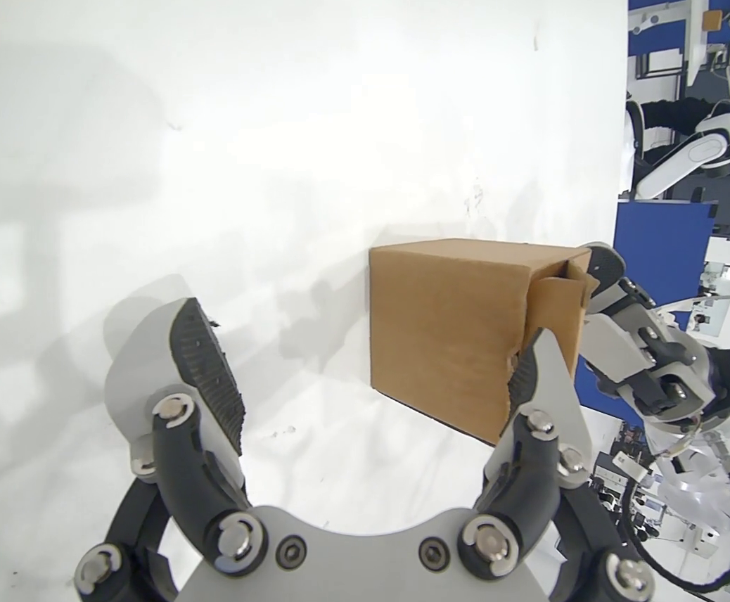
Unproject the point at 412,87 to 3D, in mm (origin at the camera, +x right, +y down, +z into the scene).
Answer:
(24, -109, 174)

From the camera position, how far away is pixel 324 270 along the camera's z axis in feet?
0.52

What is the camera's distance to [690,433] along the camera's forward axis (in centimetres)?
21.2

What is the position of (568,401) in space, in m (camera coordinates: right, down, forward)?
(0.057, 0.028, 0.092)

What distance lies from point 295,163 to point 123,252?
2.79 inches

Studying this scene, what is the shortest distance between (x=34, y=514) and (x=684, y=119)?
284.4 centimetres

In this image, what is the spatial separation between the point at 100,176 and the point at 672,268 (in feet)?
3.60

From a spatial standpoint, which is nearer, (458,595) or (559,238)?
(458,595)

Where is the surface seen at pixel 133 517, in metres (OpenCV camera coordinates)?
(-0.055, 0.051, 0.073)

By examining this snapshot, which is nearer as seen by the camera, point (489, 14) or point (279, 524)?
point (279, 524)

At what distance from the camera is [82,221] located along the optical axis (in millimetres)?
93

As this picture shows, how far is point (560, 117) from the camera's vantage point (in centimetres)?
30.9

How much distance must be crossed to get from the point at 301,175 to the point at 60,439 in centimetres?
12.4

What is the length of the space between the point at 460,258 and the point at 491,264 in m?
0.01

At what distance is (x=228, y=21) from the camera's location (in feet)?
0.36

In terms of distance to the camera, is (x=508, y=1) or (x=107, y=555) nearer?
(x=107, y=555)

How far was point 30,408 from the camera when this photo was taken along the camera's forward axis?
0.296ft

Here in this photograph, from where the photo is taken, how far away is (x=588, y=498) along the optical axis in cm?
7.6

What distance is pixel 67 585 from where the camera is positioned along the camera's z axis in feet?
0.33

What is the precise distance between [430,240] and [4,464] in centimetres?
20.7

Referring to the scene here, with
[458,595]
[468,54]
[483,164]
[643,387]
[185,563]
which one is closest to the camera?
[458,595]

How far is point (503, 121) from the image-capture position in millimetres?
241

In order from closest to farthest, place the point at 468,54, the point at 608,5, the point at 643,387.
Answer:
the point at 643,387 → the point at 468,54 → the point at 608,5
